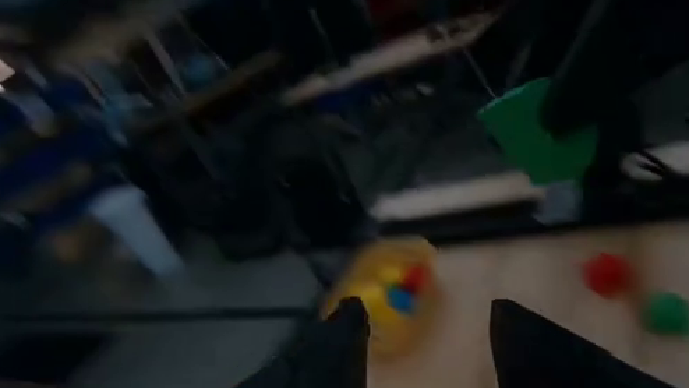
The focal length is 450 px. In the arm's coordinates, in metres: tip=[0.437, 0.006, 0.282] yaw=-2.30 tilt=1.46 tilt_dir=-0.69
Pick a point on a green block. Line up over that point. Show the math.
Green block: at (534, 127)
Where the gripper would land: below the image
Offset right in the image ≈ 0.048 m
Offset up in the image ≈ 0.082 m
Image right, in the arm's axes = (cos(yaw), sin(yaw)) = (cos(-2.30), sin(-2.30)) = (-0.666, -0.746)
Image up, in the arm's axes = (-sin(yaw), cos(yaw)) = (0.746, -0.666)
Move = offset right × image right + offset up × image up = 0.048 × (-0.666, -0.746) + 0.082 × (0.746, -0.666) = (0.029, -0.090) m
Goal = tip + move = (0.437, 0.006) + (0.029, -0.090) = (0.466, -0.084) m
Distance to move = √(0.029² + (-0.090)²) = 0.095 m
Lined up to begin with (within 0.02 m)? 0.095 ≥ 0.02, so no
